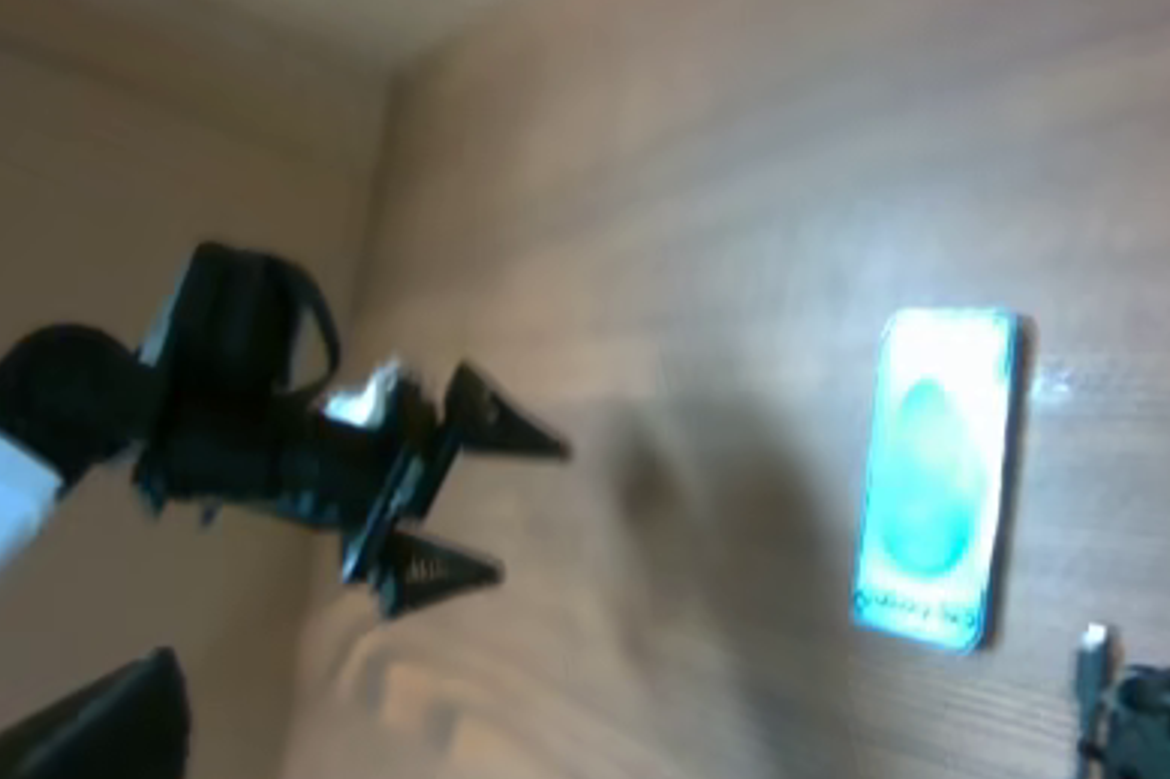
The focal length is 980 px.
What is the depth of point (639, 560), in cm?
60.1
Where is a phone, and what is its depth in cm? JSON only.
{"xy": [951, 350], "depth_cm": 45.3}
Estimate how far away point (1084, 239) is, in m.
0.416
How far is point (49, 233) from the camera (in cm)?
88.6
